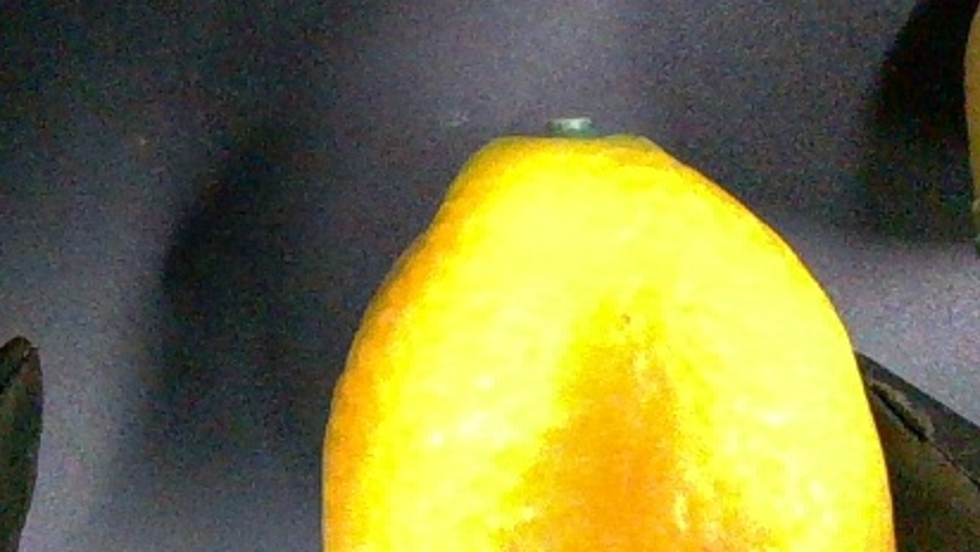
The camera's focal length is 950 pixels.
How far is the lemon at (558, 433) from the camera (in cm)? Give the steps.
Actual size ≈ 4.7 cm
Opposite edges: (327, 433), (876, 433)
Size in pixels = 876 - 327 = 549 px
Depth = focal length * actual size / size in pixels = 950 * 4.7 / 549 = 8.1 cm
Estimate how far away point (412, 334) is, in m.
0.083
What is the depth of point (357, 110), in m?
0.123
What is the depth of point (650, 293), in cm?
7.9
